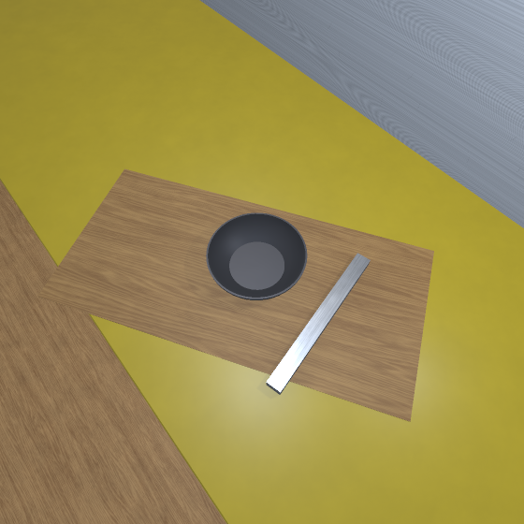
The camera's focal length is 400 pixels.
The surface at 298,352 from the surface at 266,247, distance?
Roughly 8.0 in
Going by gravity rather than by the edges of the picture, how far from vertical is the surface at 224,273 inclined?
Roughly 52°
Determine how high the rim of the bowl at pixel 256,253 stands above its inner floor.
Roughly 1.6 in
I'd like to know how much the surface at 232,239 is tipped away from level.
Roughly 41°
